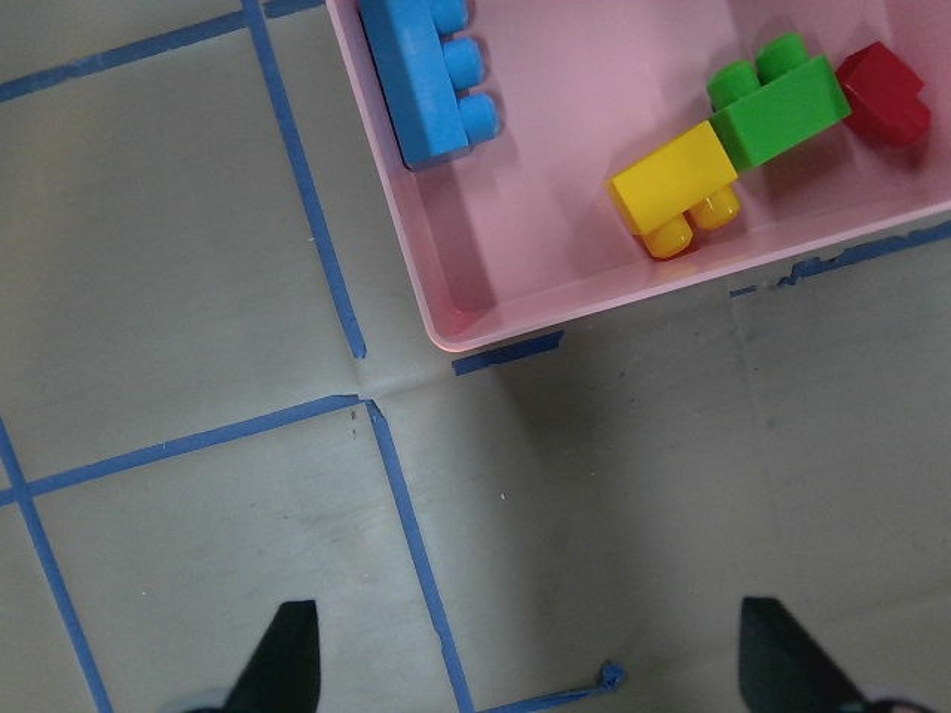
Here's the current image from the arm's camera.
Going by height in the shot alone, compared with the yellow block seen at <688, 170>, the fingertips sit lower.
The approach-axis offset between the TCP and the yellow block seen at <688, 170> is 25.2 centimetres.
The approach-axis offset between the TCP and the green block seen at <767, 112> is 25.1 centimetres.
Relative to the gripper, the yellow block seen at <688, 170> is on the right.
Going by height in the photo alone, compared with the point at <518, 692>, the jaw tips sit higher.
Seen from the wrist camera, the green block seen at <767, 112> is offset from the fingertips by 14.9 centimetres right.
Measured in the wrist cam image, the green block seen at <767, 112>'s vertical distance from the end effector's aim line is 17.0 centimetres up.
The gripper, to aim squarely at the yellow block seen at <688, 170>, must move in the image up.
